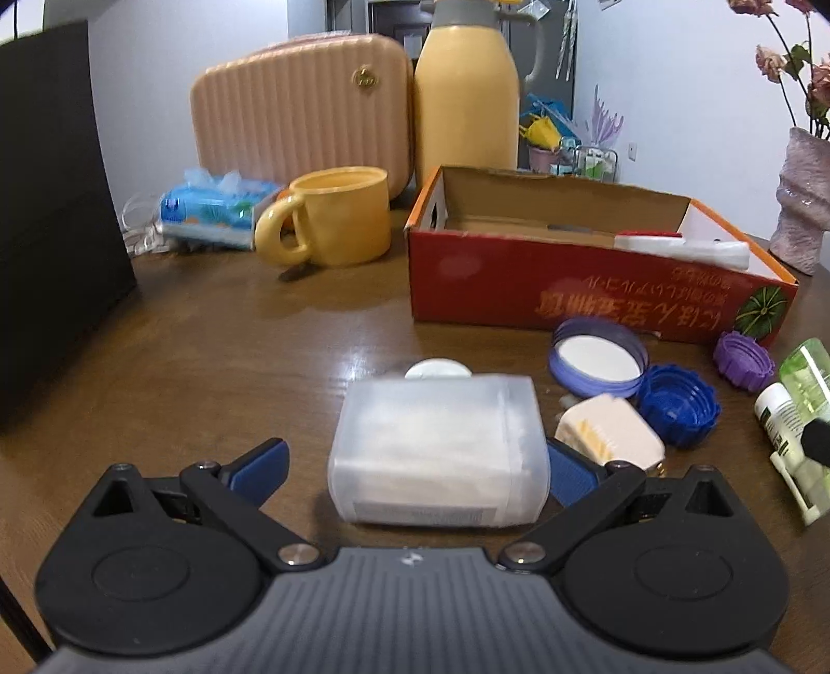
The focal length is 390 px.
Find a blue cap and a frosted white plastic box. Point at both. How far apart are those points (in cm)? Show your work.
Blue cap: pixel (675, 401), depth ≈ 19.3 cm
Frosted white plastic box: pixel (422, 452), depth ≈ 13.8 cm
Gap in the image plane ≈ 15.5 cm
Depth gap = 19.3 − 13.8 = 5.5 cm
Total distance = √(gap in the image plane² + depth gap²) = √(15.5² + 5.5²) = 16.4 cm
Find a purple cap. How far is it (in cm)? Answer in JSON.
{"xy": [742, 361], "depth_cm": 20.0}
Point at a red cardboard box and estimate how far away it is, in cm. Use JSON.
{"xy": [502, 247], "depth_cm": 22.8}
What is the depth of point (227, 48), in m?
1.894
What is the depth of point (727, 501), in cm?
6.7
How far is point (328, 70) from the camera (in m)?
0.373
